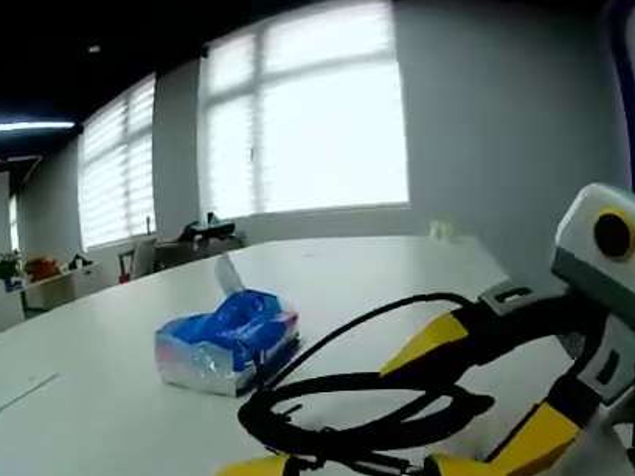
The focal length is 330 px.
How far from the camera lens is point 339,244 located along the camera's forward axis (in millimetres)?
1349

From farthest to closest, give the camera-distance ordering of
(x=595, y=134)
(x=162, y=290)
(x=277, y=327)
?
(x=595, y=134) → (x=162, y=290) → (x=277, y=327)

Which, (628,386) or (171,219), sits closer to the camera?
(628,386)

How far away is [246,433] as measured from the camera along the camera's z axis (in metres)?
0.20

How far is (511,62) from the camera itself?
1.82 m

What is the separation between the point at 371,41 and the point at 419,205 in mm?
1382

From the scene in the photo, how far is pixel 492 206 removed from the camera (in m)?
1.96

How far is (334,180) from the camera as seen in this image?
2.42 m

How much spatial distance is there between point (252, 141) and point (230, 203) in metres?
0.56

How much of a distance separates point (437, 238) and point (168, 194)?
270.3 centimetres

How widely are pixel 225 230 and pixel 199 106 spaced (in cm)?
142.2

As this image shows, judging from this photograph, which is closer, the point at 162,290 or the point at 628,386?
the point at 628,386

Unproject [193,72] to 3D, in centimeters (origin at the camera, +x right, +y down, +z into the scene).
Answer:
(-130.5, -173.8, 290.3)

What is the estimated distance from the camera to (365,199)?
7.661 feet

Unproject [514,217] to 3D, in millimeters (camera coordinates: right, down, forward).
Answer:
(1276, -185, 1897)

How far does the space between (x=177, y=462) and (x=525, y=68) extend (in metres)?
2.62

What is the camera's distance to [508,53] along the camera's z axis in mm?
1822

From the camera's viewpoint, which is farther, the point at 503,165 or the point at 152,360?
the point at 503,165

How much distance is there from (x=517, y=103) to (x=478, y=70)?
0.36 metres

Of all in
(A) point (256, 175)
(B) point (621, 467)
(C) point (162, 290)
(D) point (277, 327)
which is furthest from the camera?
(A) point (256, 175)

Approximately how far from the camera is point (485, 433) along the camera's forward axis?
16.3cm

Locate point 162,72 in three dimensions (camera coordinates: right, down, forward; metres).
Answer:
(-1.794, -1.944, 3.097)

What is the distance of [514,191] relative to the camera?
188.6 centimetres
